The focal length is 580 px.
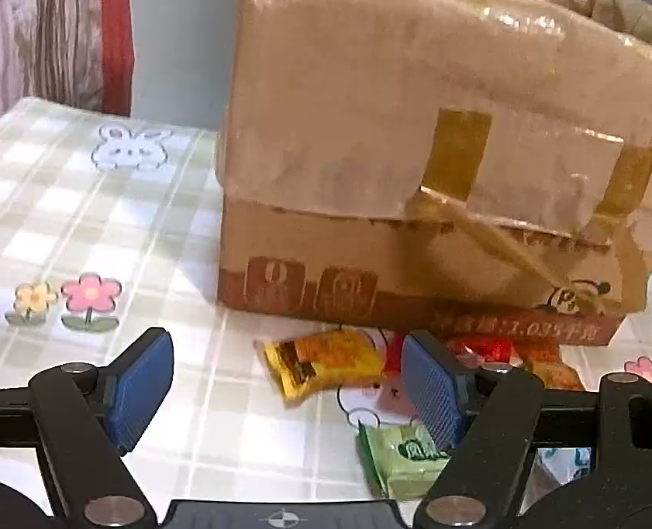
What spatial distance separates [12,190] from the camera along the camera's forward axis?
0.435 meters

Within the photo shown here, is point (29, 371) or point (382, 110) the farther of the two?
point (29, 371)

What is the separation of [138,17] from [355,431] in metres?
1.058

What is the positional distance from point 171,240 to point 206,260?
3.4 centimetres

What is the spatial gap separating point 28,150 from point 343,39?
1.194ft

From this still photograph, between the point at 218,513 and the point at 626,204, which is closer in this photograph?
the point at 218,513

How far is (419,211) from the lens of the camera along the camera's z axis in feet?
1.038

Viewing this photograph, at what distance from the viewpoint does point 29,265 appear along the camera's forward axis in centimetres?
37.6

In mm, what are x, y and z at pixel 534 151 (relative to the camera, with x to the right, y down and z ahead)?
(112, -58, 291)

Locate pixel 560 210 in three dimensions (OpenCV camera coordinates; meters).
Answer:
(0.136, -0.029, 0.315)

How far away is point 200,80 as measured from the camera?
1314mm

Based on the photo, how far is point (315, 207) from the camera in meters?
0.317

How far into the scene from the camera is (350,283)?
1.171ft

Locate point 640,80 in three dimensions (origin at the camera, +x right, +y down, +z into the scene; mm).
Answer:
(167, -91, 259)

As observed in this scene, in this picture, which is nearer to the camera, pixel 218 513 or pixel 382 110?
pixel 218 513

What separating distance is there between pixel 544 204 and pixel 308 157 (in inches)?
5.39

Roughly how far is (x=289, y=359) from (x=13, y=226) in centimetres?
24.1

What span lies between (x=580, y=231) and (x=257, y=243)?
0.194 m

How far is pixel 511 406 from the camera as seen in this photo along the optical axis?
0.300ft

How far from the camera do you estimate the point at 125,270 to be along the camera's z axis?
15.40 inches

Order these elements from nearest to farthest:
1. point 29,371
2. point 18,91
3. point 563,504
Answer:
point 563,504, point 29,371, point 18,91

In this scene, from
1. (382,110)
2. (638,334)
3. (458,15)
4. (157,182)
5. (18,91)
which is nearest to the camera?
(458,15)

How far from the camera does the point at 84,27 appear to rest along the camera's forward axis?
668 millimetres
